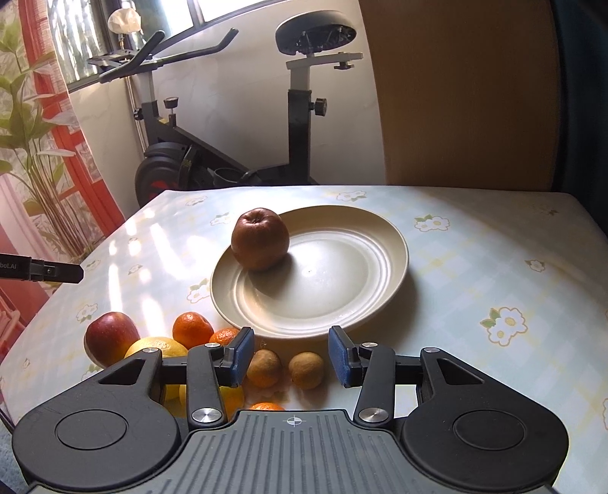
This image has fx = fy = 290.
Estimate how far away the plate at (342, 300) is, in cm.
27.3
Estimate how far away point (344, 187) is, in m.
0.443
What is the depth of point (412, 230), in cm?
31.5
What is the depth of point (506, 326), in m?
0.186
